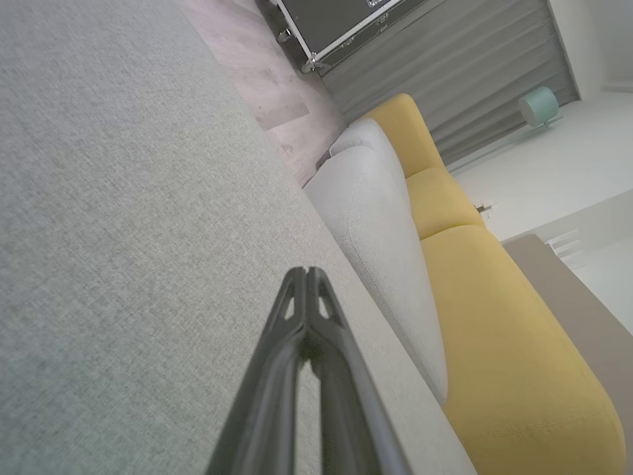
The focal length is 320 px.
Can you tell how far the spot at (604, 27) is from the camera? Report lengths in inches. about 109.3 in
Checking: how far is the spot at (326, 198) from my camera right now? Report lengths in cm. about 84.1 cm
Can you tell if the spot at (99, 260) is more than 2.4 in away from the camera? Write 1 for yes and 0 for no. 1
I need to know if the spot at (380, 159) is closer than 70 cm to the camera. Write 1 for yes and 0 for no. 0
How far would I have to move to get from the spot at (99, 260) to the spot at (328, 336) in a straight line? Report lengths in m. about 0.112 m
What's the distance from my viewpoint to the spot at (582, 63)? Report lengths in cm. about 300.5 cm
